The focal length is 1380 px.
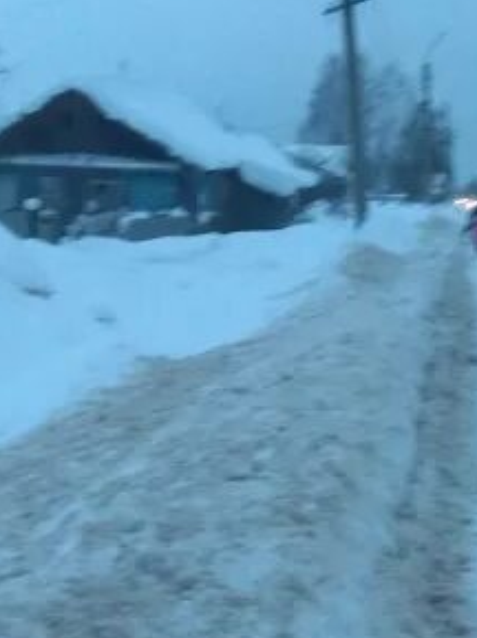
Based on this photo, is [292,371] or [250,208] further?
[250,208]

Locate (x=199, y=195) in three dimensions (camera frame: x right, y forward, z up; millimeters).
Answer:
(-1469, 52190, 4668)

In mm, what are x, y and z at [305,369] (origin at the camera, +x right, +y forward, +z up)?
(645, 13270, -489)

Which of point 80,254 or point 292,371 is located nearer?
point 292,371

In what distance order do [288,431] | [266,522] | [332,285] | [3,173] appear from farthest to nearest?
[3,173]
[332,285]
[288,431]
[266,522]

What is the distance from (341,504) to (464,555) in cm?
79

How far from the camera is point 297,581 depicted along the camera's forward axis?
683 centimetres

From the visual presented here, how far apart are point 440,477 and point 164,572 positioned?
3393 millimetres

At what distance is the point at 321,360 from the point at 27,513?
522 centimetres

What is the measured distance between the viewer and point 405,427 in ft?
36.4

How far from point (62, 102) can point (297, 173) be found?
43.0 ft

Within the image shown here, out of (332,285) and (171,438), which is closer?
(171,438)

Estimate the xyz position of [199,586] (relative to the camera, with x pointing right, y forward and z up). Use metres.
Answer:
(-0.19, 6.78, -1.32)

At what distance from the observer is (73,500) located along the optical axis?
9.30m

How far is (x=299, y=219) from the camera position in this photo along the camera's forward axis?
60.5 m

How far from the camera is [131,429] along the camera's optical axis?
12009mm

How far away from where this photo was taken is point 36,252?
72.1 feet

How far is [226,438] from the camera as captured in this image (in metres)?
10.3

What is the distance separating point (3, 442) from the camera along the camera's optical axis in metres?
11.9

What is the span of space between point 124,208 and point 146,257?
680 inches

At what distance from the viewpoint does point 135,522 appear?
815 centimetres

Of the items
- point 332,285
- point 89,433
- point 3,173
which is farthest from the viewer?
point 3,173

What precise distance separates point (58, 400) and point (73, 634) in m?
7.84
